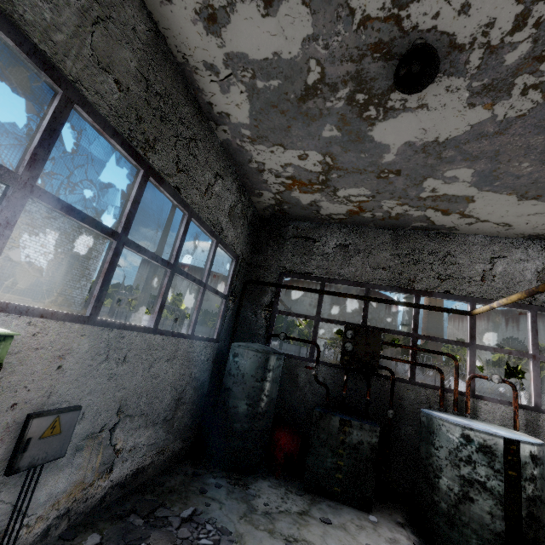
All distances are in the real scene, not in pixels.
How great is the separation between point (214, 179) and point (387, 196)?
13.8 ft

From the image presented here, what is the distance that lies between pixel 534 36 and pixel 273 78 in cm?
331

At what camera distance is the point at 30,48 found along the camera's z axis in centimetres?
260

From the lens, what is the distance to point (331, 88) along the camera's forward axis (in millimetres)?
4363

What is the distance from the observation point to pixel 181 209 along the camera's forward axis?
5199mm

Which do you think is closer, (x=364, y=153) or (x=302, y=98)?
(x=302, y=98)

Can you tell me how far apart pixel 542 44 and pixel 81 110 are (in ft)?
18.1

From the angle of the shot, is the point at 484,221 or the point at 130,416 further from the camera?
the point at 484,221

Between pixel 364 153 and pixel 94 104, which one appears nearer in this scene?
pixel 94 104

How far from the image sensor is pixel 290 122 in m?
5.16

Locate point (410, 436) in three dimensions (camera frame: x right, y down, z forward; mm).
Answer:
(3316, 3952, 6570)

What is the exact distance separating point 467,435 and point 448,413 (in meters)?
1.67

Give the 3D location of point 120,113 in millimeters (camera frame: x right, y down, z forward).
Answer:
(-1993, -2082, 3572)

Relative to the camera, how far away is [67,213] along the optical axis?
3127mm

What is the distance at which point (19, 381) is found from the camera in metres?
2.83

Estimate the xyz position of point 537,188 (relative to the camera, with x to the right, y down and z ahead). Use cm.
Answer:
(537, -170, 551)

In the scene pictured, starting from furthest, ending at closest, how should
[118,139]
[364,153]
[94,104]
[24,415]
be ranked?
[364,153] > [118,139] > [94,104] > [24,415]

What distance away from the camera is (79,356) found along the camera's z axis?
136 inches

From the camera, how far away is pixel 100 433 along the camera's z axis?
393 centimetres

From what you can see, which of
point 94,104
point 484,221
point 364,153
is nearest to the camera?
point 94,104

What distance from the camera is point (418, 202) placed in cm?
673

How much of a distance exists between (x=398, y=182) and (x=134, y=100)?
5.35 m

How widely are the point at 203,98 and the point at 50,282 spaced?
2868cm
